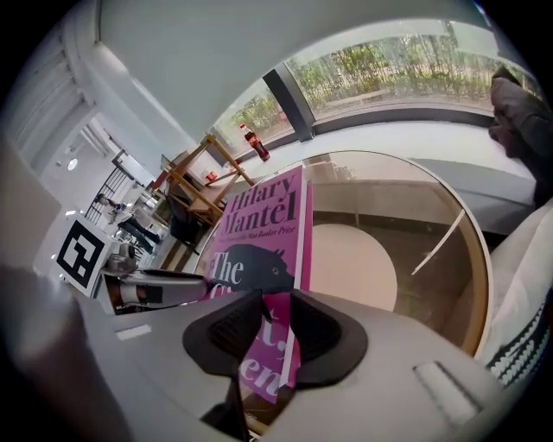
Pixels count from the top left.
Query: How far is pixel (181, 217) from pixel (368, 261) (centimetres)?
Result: About 136.6 centimetres.
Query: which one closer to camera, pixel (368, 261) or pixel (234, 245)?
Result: Pixel (234, 245).
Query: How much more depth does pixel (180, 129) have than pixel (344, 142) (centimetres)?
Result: About 41.9 centimetres.
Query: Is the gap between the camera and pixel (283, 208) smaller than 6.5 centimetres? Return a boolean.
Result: False
